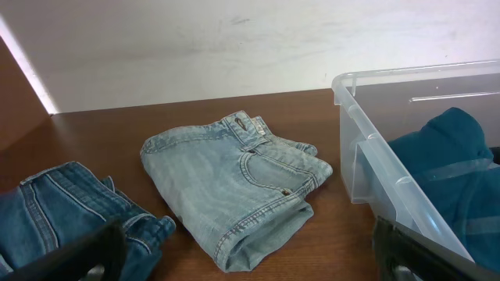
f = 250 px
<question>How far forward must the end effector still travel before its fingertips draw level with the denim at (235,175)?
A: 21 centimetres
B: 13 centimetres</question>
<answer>A: 21 centimetres</answer>
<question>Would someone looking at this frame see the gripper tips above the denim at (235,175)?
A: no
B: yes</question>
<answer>A: no</answer>
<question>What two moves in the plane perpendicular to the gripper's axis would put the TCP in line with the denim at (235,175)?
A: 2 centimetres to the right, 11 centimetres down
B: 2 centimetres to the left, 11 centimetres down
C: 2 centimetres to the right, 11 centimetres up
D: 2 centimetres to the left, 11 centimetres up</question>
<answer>B: 2 centimetres to the left, 11 centimetres down</answer>
